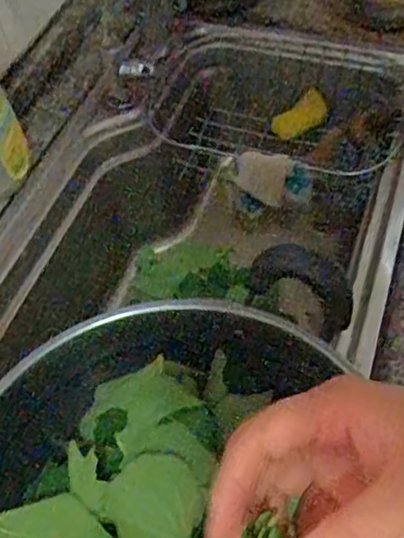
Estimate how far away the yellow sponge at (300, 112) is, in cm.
98.7
